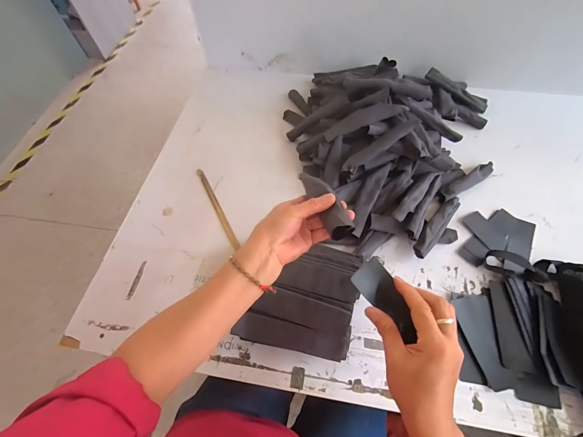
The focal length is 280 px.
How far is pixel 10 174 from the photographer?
177.9cm

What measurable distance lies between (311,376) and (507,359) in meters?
0.335

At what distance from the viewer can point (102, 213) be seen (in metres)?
1.750

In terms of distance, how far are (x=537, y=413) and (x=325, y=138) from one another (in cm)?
61.6

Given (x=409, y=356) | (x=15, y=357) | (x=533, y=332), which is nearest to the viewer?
(x=409, y=356)

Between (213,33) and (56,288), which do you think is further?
(56,288)

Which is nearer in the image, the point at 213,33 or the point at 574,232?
the point at 574,232

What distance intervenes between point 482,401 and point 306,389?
0.944ft

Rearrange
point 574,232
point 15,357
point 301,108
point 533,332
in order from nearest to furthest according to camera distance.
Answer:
point 533,332 → point 574,232 → point 301,108 → point 15,357

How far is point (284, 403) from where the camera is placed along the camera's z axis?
0.563 meters

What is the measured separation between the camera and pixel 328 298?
0.452 m

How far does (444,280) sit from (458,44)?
688 mm

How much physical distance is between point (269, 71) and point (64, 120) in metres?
2.018

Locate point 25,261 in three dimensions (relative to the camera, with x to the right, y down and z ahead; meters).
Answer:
(-1.484, 0.238, 1.579)

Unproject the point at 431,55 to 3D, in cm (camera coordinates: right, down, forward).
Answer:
(41.7, -48.6, 84.1)

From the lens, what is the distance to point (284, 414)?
56.6cm

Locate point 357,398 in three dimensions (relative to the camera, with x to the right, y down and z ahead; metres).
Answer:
(0.108, 0.296, 0.466)

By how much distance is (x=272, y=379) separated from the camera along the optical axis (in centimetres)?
48.3

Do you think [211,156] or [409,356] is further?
[211,156]

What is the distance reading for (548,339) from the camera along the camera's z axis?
482 millimetres

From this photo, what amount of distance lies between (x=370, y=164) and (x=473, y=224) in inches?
10.28

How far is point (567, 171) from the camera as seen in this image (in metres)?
0.693

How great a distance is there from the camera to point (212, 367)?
19.39 inches
